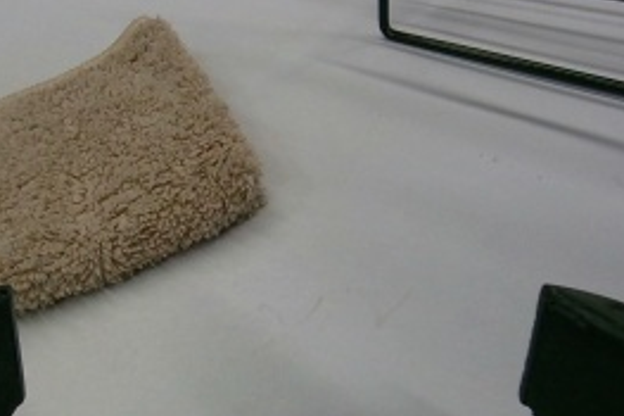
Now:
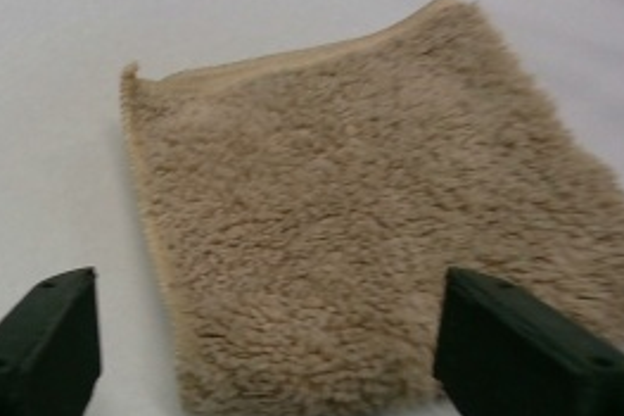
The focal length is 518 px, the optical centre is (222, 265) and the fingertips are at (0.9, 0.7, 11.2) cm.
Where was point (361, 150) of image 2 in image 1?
[69, 132]
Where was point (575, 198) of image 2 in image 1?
[195, 126]
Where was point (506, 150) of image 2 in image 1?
[168, 109]
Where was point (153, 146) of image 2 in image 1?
out of view
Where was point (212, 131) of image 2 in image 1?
out of view
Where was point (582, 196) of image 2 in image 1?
[199, 124]
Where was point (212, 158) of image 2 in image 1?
out of view
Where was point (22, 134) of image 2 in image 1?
out of view
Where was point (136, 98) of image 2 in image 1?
out of view
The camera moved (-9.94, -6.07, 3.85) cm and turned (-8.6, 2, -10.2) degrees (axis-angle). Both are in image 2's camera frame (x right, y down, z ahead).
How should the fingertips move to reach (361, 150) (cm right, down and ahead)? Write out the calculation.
Same point in image 1: (69, 132)
Lens distortion: small
With the camera's turn undone = (69, 132) rotated by (8.6, -2, 10.2) degrees = (75, 14)
Disparity in x = 75 - 361 = -286 px
Pixels from centre = 75 - 222 = -147 px
Depth = (focal length * move right - pixels from centre * move ahead) / disparity = (518 * (-9.94) - (-147) * 3.85) / (-286) = (-5148.92 - (-565.95)) / (-286) = -4582.97 / (-286) = 16.0 cm
Right of the camera = (x - centre x) * depth / focal length = (361 - 222) * 16.0 / 518 = 4.3 cm
Down from the camera = (y - centre y) * depth / focal length = (150 - 265) * 16.0 / 518 = -3.6 cm
Offset = (right, down, depth) - fingertips = (4.3, -3.6, 16.0) - (0.9, 0.7, 11.2) = (3.4, -4.3, 4.8) cm
Between the fingers? no
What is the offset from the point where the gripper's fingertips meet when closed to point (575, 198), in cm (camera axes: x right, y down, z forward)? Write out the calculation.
Same point in image 1: (195, 126)
Lens distortion: small
With the camera's turn undone = (195, 126) rotated by (8.6, -2, 10.2) degrees = (209, 34)
Disparity in x = 209 - 575 = -366 px
Pixels from centre = 209 - 222 = -13 px
Depth = (focal length * move right - pixels from centre * move ahead) / disparity = (518 * (-9.94) - (-13) * 3.85) / (-366) = (-5148.92 - (-50.05)) / (-366) = -5098.87 / (-366) = 13.9 cm
Right of the camera = (x - centre x) * depth / focal length = (575 - 222) * 13.9 / 518 = 9.5 cm
Down from the camera = (y - centre y) * depth / focal length = (198 - 265) * 13.9 / 518 = -1.8 cm
Offset = (right, down, depth) - fingertips = (9.5, -1.8, 13.9) - (0.9, 0.7, 11.2) = (8.6, -2.5, 2.7) cm
Between the fingers? no
